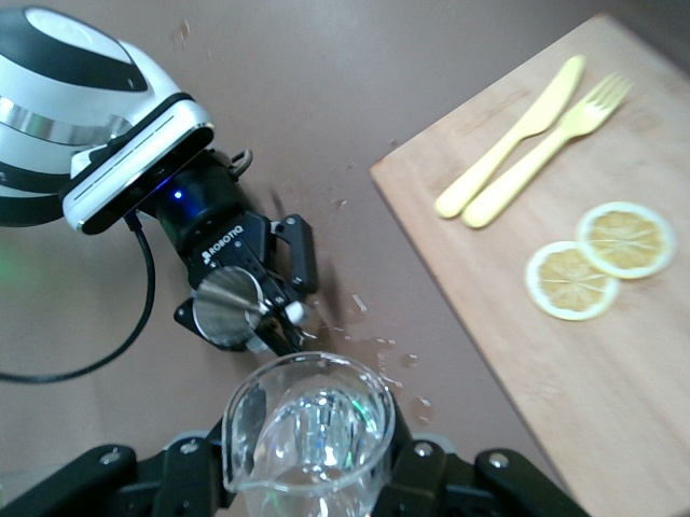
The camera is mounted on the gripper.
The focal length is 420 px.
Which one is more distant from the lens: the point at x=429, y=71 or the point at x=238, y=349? the point at x=429, y=71
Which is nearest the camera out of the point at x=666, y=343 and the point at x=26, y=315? the point at x=666, y=343
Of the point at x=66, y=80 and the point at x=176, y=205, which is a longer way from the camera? the point at x=176, y=205
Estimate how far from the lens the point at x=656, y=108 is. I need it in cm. ~31.1 cm
